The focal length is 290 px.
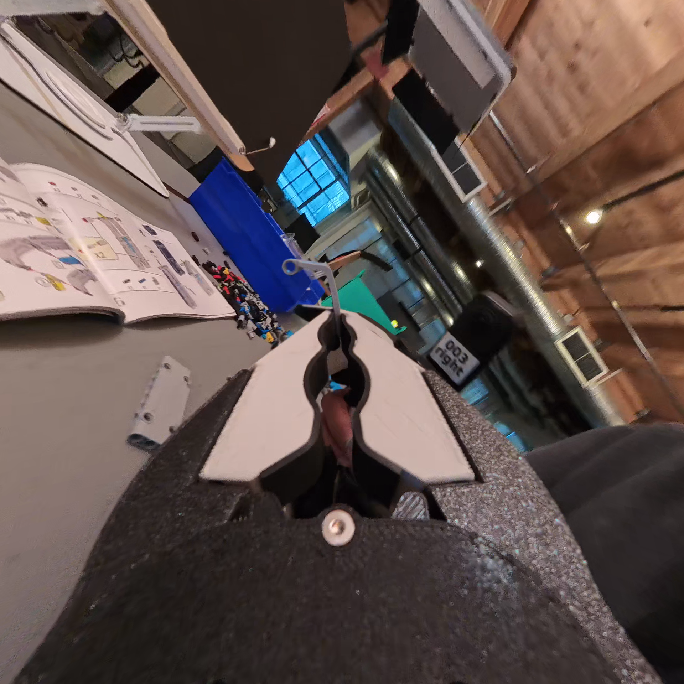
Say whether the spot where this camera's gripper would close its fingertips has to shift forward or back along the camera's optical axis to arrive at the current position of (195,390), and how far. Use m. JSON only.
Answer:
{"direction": "forward", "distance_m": 0.068}

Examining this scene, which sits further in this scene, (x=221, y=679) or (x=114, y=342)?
(x=114, y=342)

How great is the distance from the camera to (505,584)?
0.04 metres

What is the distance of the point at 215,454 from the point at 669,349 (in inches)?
185.72

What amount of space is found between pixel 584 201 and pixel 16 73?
407.7 centimetres

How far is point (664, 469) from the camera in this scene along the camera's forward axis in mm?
266

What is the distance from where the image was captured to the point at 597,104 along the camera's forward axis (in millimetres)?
2364

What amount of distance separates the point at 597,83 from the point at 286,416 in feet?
12.03

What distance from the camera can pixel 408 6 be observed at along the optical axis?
63.8 cm

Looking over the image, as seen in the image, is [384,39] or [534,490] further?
[384,39]

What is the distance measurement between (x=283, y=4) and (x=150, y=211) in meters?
0.32

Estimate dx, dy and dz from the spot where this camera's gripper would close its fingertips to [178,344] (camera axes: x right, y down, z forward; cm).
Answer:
(-13.6, 1.7, 8.6)

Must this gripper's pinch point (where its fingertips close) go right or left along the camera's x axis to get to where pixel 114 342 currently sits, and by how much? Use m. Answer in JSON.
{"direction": "left", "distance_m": 0.144}

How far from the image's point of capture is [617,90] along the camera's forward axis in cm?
220.5

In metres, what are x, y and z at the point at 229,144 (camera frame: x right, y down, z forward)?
(-0.156, -0.275, 0.399)

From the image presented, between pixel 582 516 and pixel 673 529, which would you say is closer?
pixel 673 529

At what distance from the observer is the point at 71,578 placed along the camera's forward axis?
0.10 metres

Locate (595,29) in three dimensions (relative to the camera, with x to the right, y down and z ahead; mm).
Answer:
(1854, -2290, 2099)

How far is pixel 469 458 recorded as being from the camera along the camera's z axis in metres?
0.07

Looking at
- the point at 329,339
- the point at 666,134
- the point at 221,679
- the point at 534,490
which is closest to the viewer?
the point at 221,679

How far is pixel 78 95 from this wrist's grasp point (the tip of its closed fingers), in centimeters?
48.0

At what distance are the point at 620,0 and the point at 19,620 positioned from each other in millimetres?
3562

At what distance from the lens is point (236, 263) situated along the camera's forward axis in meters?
0.55

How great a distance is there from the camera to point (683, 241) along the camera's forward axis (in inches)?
96.66

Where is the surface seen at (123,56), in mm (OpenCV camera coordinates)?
(-2300, -3000, 3015)

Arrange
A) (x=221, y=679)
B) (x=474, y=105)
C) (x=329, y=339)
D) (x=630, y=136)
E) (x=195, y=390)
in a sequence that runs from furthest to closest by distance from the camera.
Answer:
(x=630, y=136), (x=474, y=105), (x=195, y=390), (x=329, y=339), (x=221, y=679)

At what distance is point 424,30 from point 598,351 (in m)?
4.67
